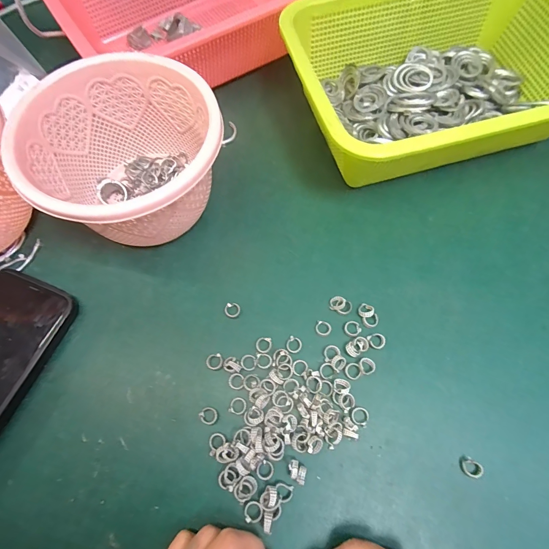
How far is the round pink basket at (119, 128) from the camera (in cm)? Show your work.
Edges: (1, 146), (221, 146)
Real size ~ 18.4 cm
Size in pixels = 221 - 1 = 220 px
Focal length ~ 320 px
Distance from the camera = focal length * real size / size in pixels = 320 * 18.4 / 220 = 26.8 cm
